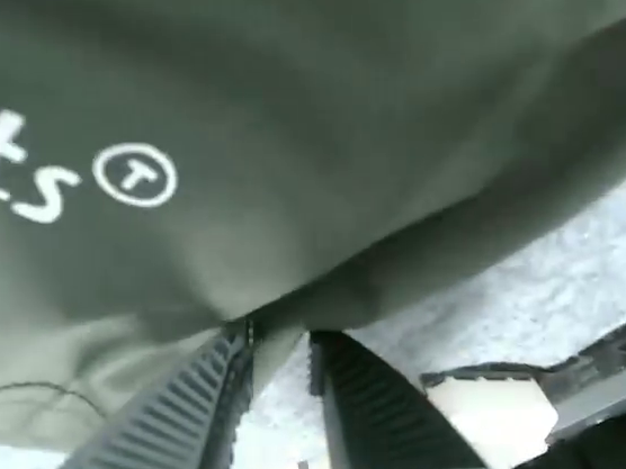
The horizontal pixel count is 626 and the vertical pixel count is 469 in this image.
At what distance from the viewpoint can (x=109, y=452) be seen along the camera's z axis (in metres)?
0.082

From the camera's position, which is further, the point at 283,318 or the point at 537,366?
the point at 537,366

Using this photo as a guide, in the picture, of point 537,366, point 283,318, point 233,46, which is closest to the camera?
point 233,46

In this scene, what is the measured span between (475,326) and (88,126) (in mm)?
120

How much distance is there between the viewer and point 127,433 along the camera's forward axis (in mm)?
86

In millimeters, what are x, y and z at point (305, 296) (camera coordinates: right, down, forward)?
(-2, 15, 125)

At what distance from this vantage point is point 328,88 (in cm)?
9.0

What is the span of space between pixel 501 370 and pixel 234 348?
105mm

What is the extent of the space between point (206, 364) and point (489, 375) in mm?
108

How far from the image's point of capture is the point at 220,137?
92 millimetres

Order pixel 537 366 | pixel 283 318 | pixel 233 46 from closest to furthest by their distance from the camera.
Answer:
1. pixel 233 46
2. pixel 283 318
3. pixel 537 366

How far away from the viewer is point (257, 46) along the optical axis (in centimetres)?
8.2

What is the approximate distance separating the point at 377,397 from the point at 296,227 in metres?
0.037

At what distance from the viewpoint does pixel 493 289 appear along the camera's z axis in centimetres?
14.4

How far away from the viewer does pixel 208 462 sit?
84 mm

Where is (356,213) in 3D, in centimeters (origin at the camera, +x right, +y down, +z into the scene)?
(0.9, -0.5, 10.9)

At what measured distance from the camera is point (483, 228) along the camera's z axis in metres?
0.118

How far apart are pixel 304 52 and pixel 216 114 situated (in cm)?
1.8

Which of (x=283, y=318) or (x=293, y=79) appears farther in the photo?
(x=283, y=318)

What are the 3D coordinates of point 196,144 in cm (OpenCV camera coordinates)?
(-2.1, -1.6, 9.2)

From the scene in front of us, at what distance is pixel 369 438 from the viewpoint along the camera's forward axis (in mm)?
87
